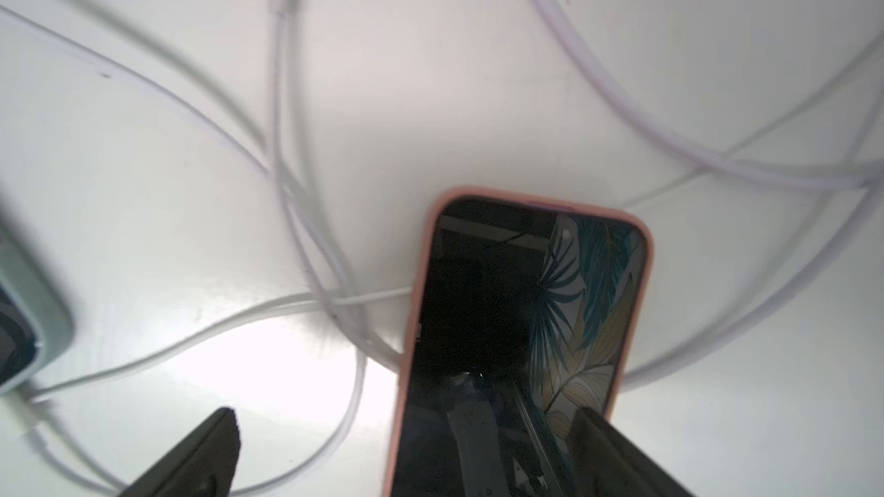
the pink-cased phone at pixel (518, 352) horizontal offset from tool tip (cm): 3.8 right
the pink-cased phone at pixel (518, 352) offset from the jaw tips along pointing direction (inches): 1.0
